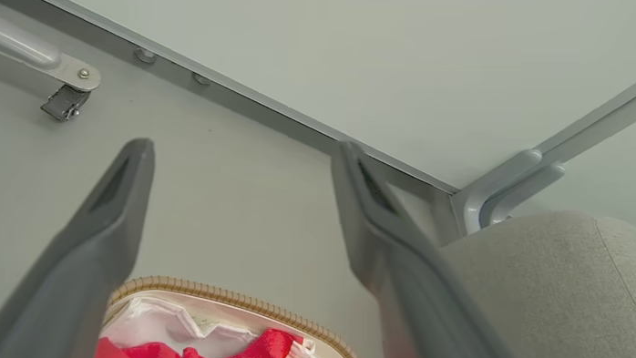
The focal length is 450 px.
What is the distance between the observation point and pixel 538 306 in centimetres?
55.2

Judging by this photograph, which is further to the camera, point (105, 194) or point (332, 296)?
point (332, 296)

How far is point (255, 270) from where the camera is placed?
0.641m

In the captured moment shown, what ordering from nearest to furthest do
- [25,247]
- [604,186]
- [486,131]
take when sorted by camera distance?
[25,247], [486,131], [604,186]

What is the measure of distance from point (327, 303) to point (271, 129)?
1.035ft

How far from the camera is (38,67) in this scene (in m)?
0.491

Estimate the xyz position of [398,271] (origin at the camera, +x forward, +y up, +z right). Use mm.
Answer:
(81, -15, 13)

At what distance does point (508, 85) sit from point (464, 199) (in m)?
0.273

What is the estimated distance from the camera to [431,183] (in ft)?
3.050

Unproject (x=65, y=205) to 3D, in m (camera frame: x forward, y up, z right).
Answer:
(0.505, -0.035, -0.306)

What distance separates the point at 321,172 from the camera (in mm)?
842

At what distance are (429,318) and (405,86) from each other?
68.9 centimetres

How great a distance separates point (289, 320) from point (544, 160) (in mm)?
633

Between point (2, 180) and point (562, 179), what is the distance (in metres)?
0.944

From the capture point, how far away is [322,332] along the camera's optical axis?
0.469 m

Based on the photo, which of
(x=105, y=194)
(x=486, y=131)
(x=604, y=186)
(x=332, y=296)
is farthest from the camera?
(x=604, y=186)

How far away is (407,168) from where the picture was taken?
891mm

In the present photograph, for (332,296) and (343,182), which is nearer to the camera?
(343,182)

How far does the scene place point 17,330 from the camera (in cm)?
5.7

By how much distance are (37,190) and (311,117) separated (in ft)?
1.470

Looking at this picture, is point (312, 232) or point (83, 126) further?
point (312, 232)

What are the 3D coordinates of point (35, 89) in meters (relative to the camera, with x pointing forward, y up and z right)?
(0.548, 0.121, -0.388)

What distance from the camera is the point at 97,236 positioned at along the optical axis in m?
0.074
